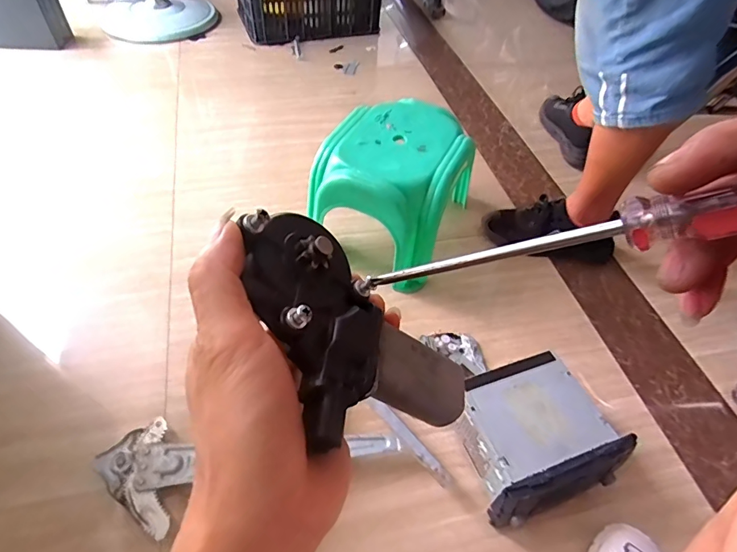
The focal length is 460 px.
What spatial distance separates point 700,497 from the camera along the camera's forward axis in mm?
705

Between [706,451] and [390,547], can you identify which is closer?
[390,547]

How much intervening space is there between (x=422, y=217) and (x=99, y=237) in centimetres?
78.6

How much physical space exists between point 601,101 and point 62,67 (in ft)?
4.970

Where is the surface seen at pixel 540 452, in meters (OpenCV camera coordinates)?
(0.235, 0.241, 0.623)

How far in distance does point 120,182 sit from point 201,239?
0.412 meters

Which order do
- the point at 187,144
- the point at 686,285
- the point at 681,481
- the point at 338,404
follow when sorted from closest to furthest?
the point at 686,285, the point at 338,404, the point at 681,481, the point at 187,144

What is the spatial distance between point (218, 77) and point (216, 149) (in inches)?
13.42

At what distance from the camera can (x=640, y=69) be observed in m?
0.681

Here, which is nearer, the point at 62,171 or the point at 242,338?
the point at 242,338

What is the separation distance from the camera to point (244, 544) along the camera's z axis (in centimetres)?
16.6

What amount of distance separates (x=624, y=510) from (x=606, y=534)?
0.104 m

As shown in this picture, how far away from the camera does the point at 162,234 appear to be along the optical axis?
1000 millimetres

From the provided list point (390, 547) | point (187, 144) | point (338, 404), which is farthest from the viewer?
point (187, 144)

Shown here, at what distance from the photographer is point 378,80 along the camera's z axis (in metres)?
1.450

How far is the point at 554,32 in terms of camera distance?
1.705 metres

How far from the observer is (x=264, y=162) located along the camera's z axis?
114.9 cm

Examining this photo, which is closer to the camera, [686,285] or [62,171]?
[686,285]

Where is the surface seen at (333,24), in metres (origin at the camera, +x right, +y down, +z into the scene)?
(-0.118, -0.849, 1.537)

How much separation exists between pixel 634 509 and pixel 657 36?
697 mm

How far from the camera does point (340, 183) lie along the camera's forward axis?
2.618ft

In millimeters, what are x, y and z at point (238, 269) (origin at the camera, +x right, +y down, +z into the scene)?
(-56, -3, 196)

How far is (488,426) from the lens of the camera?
646 millimetres
